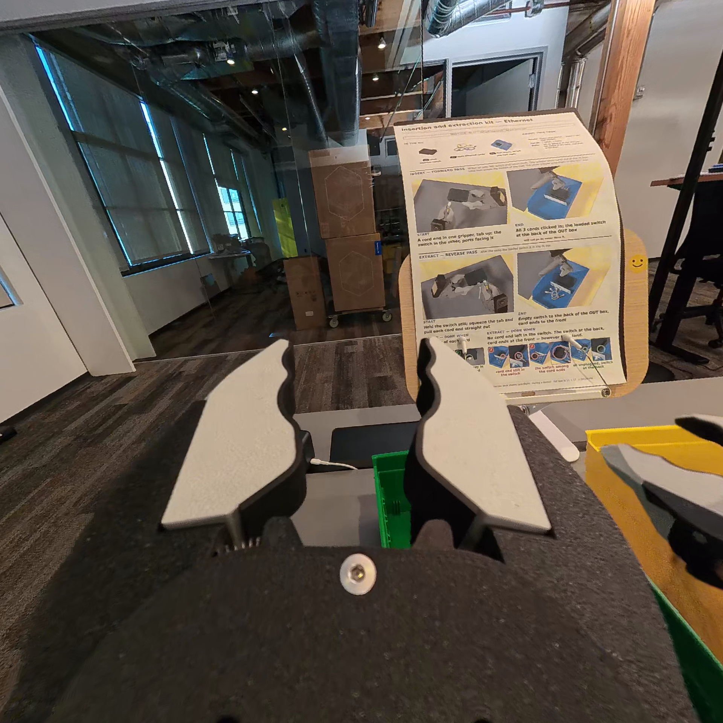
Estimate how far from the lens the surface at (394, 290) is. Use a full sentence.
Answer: The distance between the lens and the surface at (394, 290) is 3.852 meters.
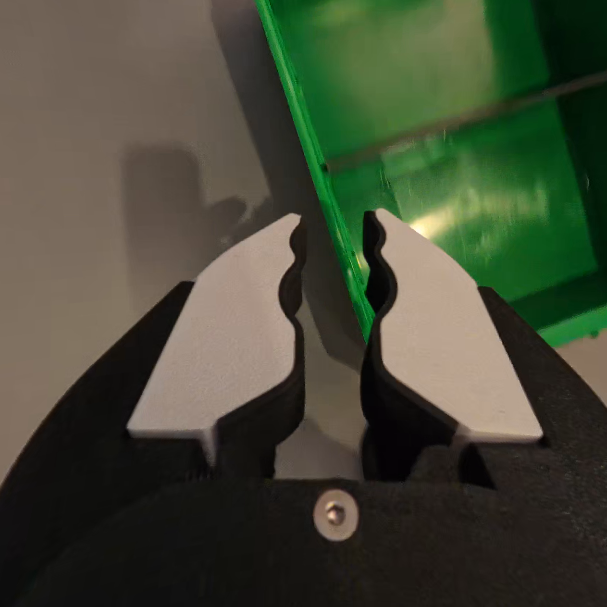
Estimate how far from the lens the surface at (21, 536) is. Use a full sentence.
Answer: The distance between the lens and the surface at (21, 536) is 0.060 meters.
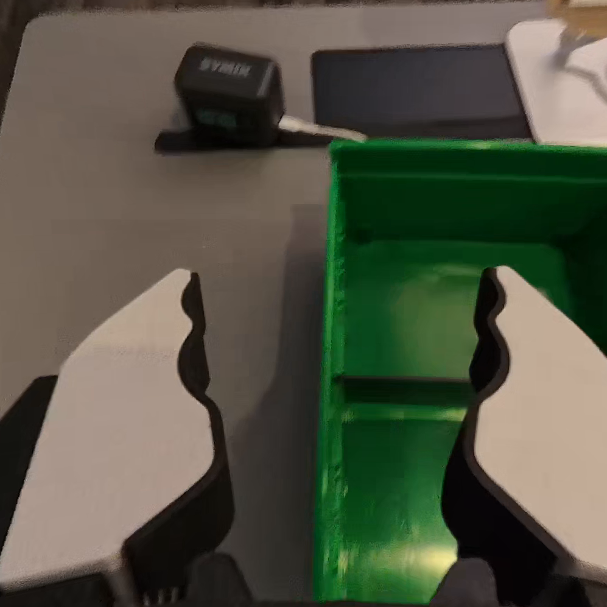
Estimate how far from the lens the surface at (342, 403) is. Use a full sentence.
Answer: The distance between the lens and the surface at (342, 403) is 0.313 meters.
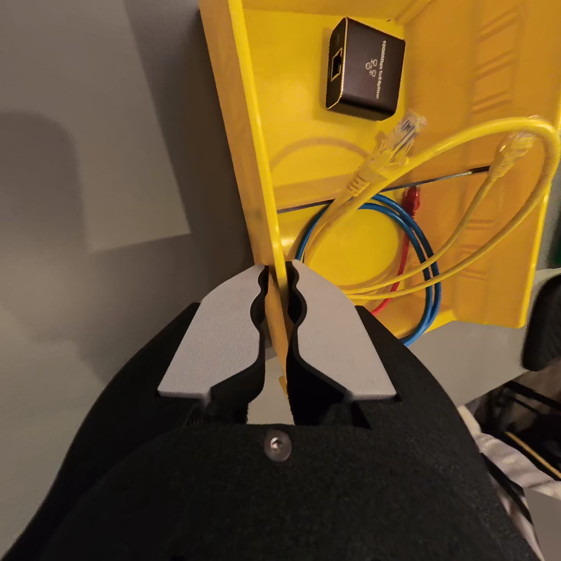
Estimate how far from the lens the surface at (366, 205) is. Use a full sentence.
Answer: The distance between the lens and the surface at (366, 205) is 0.215 meters.
